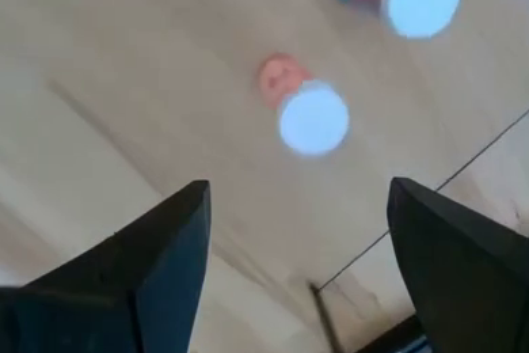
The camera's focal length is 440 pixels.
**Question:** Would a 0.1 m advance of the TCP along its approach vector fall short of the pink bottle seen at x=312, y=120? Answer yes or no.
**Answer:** no

